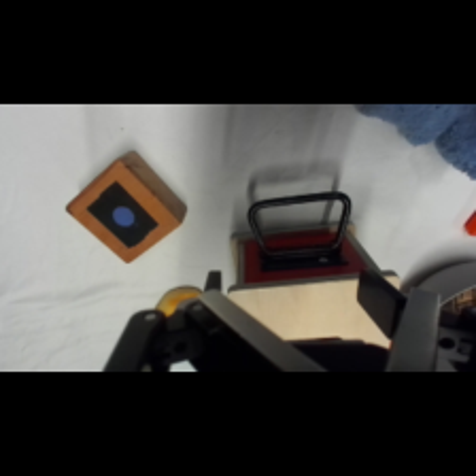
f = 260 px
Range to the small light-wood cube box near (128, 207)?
Estimated at 0.272 m.
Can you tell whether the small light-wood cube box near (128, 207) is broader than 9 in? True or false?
False
